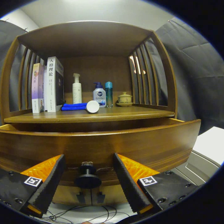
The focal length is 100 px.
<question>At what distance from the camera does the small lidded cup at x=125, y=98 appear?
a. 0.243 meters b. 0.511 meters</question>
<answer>b</answer>
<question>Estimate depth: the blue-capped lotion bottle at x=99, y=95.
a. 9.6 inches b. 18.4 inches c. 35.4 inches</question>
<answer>b</answer>
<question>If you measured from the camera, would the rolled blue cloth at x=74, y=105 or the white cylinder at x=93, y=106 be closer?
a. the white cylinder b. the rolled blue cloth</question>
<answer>a</answer>
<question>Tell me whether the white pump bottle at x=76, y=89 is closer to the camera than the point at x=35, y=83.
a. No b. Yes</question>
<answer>a</answer>
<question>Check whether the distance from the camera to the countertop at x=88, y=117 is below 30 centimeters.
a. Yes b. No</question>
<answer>a</answer>
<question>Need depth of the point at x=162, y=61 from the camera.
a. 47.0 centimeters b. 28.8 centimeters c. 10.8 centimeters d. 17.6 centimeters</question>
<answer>b</answer>
